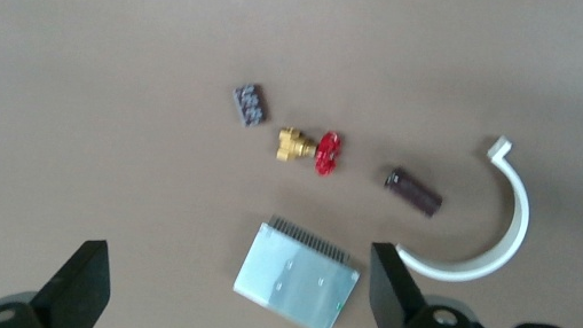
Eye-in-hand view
The off-center distance of the silver box located at (294,272) from the gripper centerline is 4cm to the right.
The silver box located at (294,272) is at a depth of 54cm.
To point straight at the silver box located at (294,272), the robot's hand shifts in its camera picture down.
